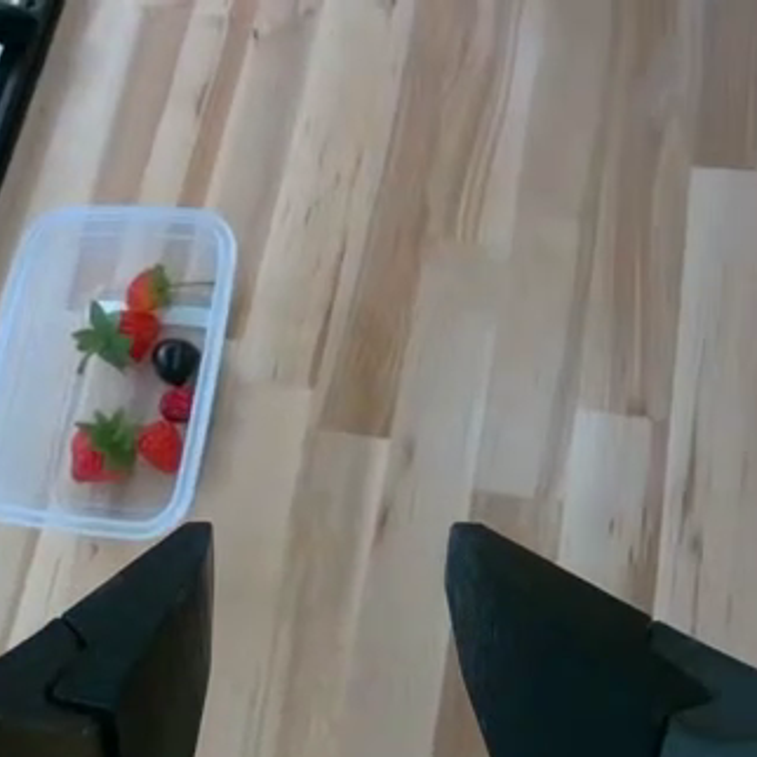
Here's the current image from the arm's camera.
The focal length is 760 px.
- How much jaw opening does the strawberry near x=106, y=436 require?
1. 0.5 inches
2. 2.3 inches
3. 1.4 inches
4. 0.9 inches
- 3. 1.4 inches
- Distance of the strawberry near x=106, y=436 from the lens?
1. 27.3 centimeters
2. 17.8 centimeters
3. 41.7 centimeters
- 3. 41.7 centimeters
